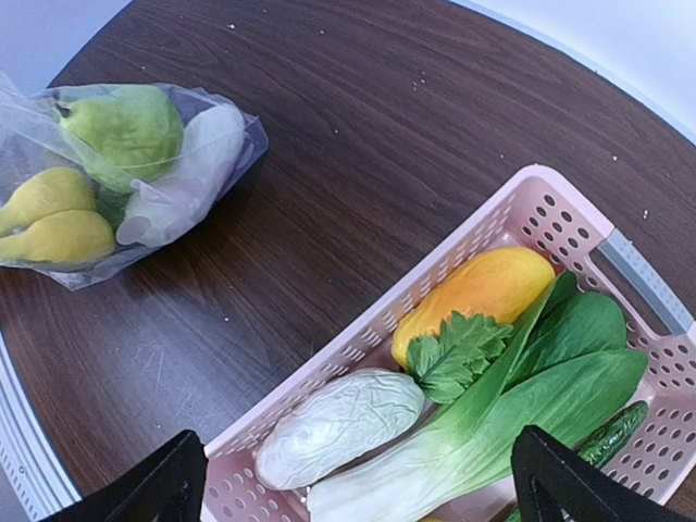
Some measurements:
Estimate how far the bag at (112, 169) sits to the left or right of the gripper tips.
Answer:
left 14.4 centimetres
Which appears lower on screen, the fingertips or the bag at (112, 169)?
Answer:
the fingertips
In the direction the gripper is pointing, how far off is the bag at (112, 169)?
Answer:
12.5 centimetres
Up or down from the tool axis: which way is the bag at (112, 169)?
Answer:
up
